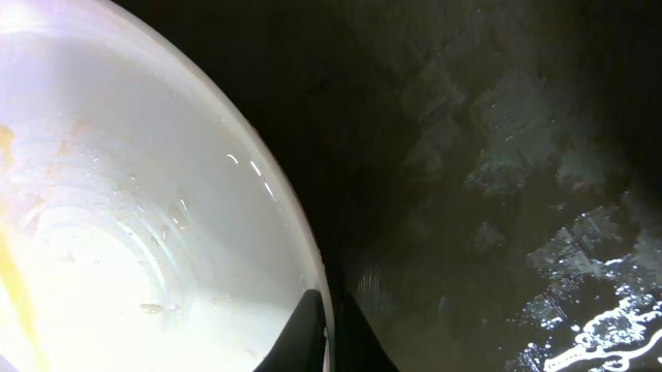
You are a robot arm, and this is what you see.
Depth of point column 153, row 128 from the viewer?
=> 0.099m
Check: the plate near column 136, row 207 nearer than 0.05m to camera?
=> no
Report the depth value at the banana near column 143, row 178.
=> not in frame
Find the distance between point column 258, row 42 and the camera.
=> 0.087m
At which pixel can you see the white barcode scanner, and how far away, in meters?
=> no white barcode scanner in view
